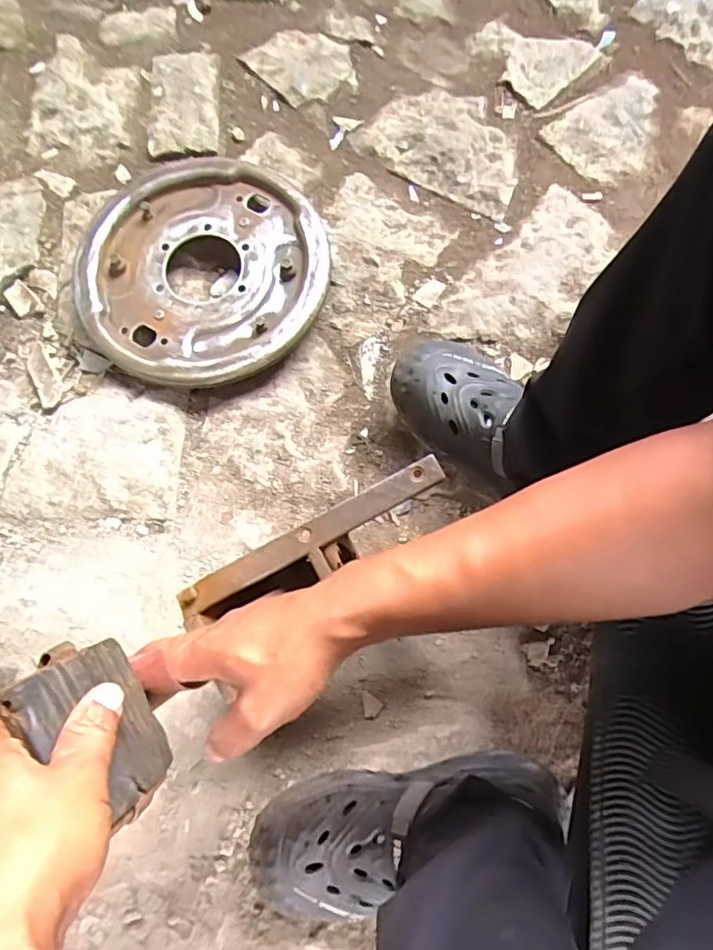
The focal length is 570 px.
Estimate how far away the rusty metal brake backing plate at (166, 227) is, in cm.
69.4
